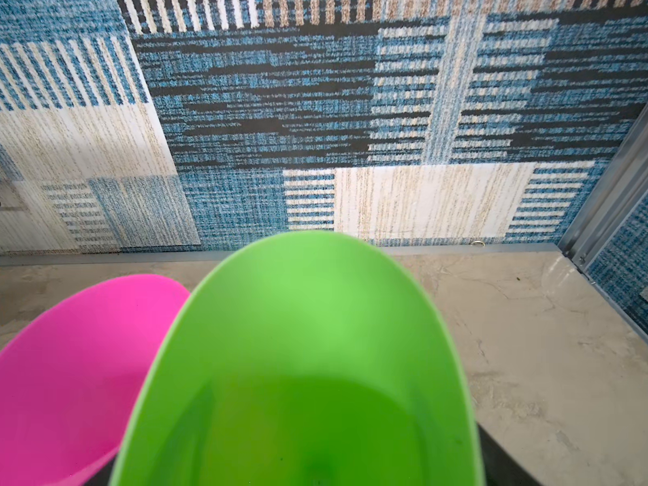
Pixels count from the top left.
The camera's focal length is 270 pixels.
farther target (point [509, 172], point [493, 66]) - Point [509, 172]
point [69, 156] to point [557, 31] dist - 0.571 m
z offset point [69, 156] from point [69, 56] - 0.064 m
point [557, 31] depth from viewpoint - 0.277 m
